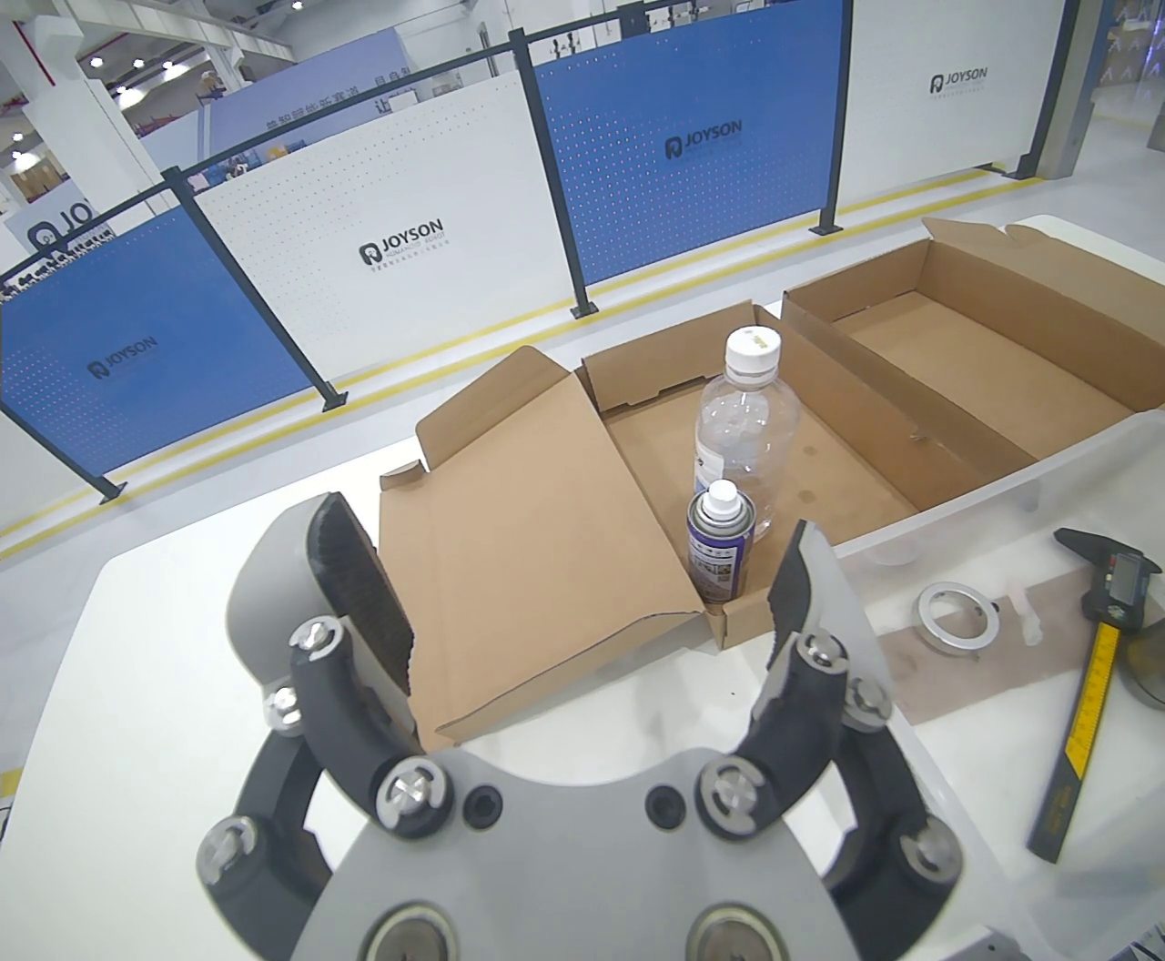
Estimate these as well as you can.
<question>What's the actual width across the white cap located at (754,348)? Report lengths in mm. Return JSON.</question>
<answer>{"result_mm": 29}</answer>
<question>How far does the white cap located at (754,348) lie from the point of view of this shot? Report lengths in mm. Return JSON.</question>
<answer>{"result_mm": 245}</answer>
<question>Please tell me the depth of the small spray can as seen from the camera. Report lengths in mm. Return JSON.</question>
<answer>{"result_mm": 275}</answer>
